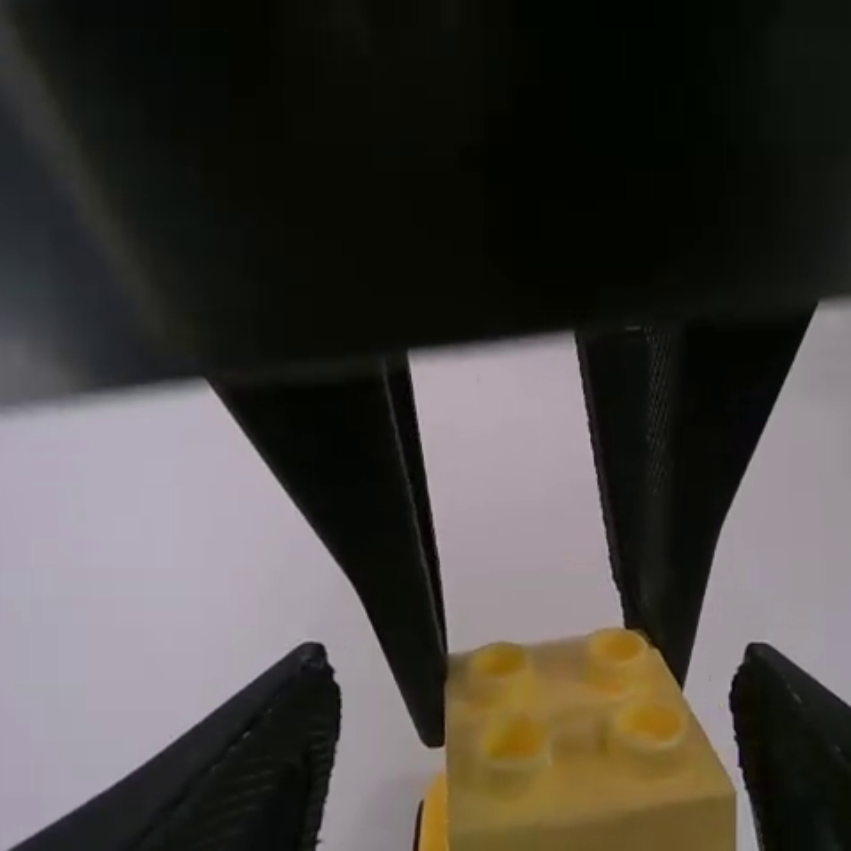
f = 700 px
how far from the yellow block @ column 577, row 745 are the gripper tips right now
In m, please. 0.016 m
